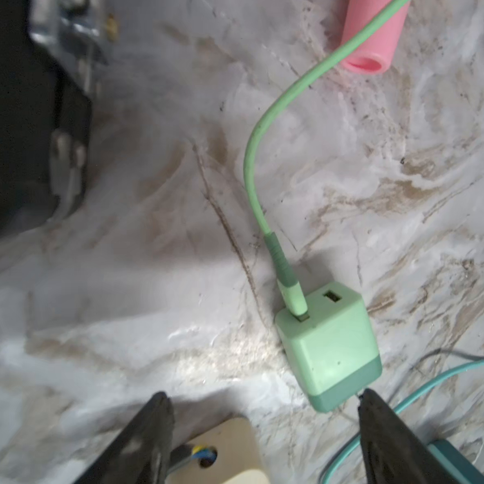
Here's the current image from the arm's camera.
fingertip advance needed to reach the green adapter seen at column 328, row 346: 3.2 centimetres
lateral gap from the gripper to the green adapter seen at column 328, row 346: 2.8 centimetres to the right
